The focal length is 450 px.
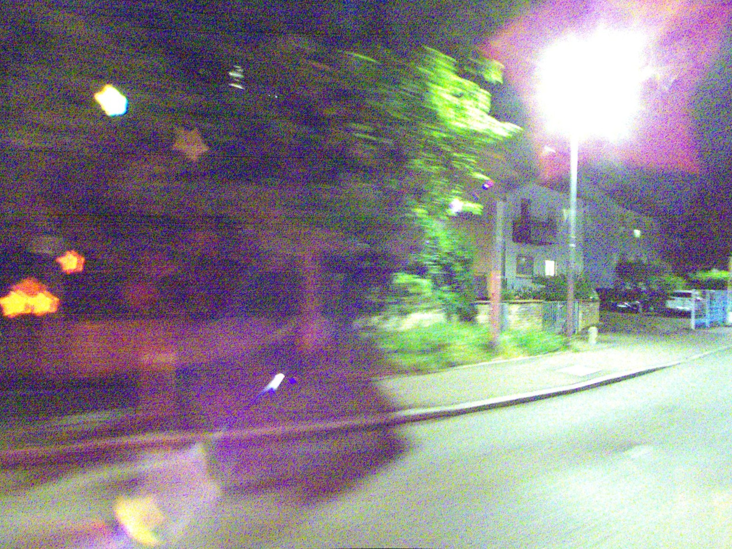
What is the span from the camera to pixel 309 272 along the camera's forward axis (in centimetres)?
795

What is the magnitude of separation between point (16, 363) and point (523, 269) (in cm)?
2214

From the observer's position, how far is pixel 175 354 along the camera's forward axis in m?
8.37

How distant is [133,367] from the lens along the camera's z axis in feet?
27.0

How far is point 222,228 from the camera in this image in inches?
336

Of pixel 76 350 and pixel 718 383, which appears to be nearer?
pixel 718 383

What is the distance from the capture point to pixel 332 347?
8.30 m

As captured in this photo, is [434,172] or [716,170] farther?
[716,170]

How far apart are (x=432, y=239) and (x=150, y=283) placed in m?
6.49

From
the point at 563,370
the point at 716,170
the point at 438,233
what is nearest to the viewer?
the point at 563,370

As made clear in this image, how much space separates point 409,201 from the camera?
37.6ft

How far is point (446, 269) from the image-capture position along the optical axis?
510 inches

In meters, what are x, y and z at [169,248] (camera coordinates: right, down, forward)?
(-3.31, -0.42, 7.80)

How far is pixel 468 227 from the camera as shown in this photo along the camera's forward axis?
2236 cm

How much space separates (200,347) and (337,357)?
263cm

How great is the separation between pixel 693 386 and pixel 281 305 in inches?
294

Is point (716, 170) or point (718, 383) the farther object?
point (716, 170)

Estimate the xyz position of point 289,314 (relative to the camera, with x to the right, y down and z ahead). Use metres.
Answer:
(-1.55, 0.80, 9.27)

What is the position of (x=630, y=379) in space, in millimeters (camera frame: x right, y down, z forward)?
(4624, 1764, 7671)

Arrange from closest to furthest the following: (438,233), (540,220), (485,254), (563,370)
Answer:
(563,370)
(438,233)
(485,254)
(540,220)

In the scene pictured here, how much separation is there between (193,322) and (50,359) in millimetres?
2534

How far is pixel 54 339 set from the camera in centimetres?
847

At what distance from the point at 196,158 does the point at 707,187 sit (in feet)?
148
